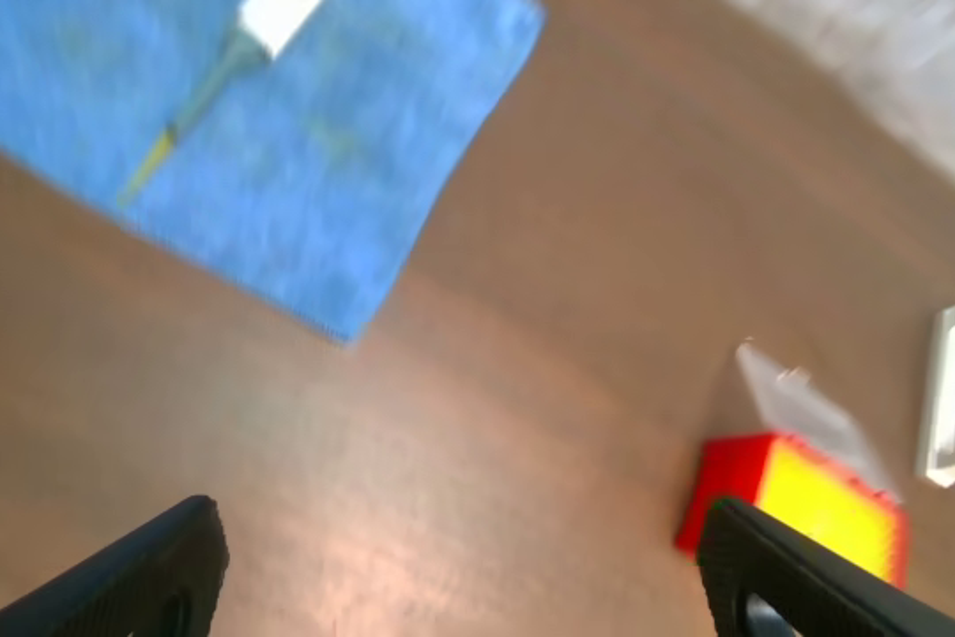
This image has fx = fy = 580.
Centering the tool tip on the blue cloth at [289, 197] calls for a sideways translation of 11.2 centimetres to the left.
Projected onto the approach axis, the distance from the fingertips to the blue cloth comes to 26.1 centimetres.
